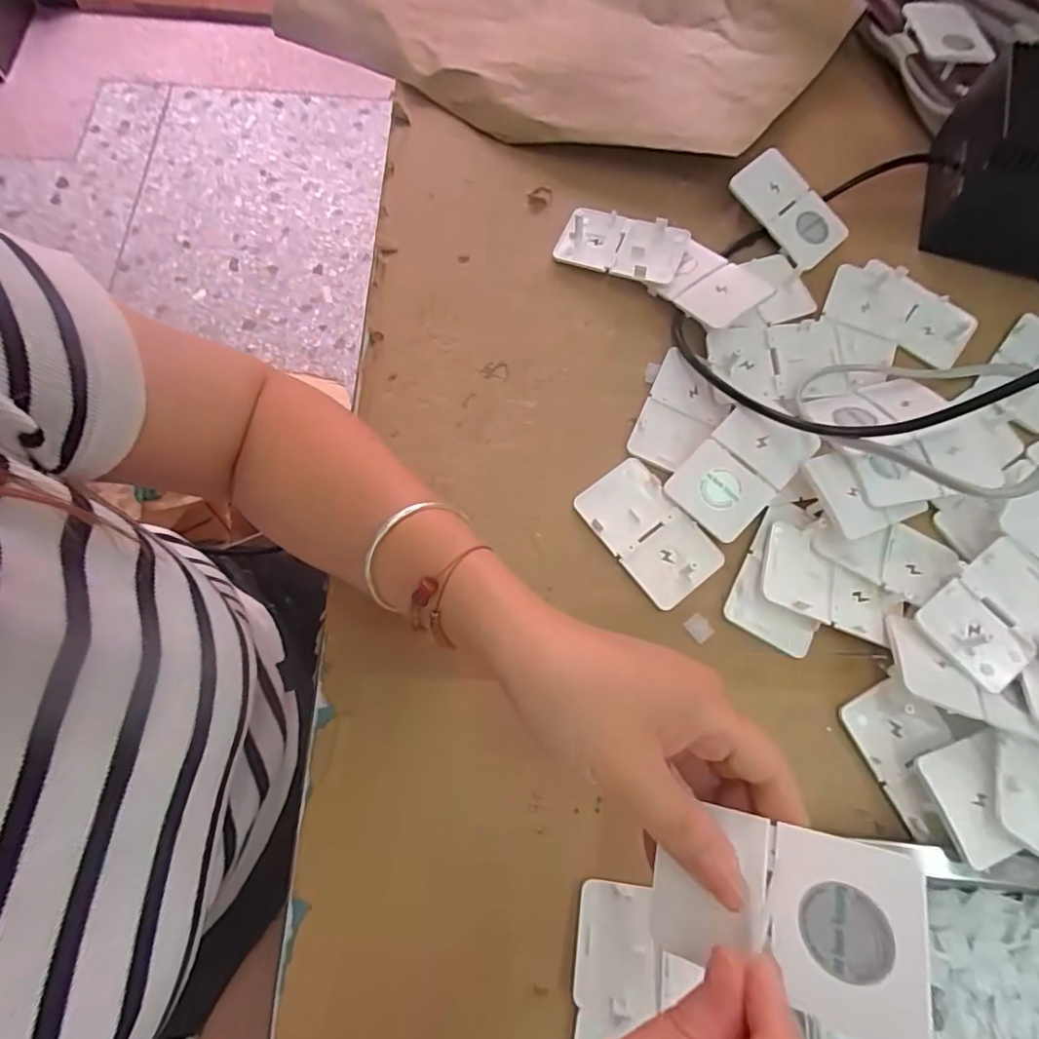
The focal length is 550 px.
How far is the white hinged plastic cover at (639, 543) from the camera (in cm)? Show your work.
Edge pixels: (602, 476), (697, 588)
Real span ≈ 8.8 cm
Span in pixels = √((697 - 602)² + (588 - 476)²) = 147 px
Distance = focal length · real span / span in pixels = 550 · 8.8 / 147 = 32.9 cm
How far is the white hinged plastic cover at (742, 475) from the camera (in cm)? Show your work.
Edge pixels: (815, 436), (717, 540)
Real span ≈ 8.6 cm
Span in pixels = √((815 - 717)² + (540 - 436)²) = 143 px
Distance = focal length · real span / span in pixels = 550 · 8.6 / 143 = 33.1 cm
